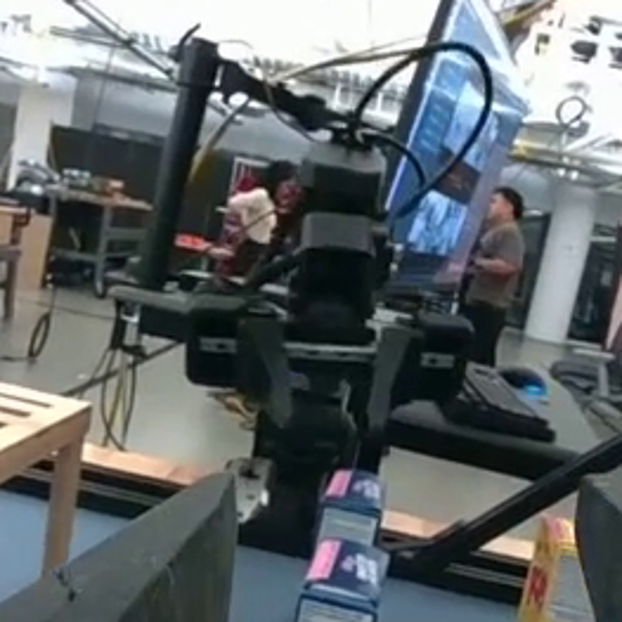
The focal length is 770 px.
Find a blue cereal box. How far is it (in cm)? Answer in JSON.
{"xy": [351, 504], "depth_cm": 53.3}
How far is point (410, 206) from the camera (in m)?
1.073
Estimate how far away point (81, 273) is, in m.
5.628
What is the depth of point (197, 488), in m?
0.102
